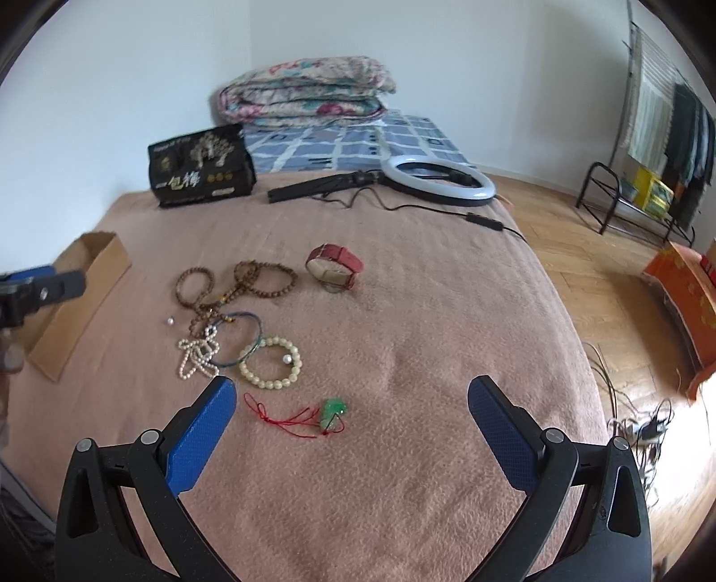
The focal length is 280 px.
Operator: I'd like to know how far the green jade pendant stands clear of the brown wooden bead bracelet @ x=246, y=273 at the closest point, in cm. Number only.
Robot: 14
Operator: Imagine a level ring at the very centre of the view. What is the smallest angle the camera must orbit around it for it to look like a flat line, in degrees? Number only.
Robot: 45
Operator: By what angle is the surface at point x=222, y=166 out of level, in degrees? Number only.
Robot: 70
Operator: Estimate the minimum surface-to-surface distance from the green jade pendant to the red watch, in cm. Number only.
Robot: 13
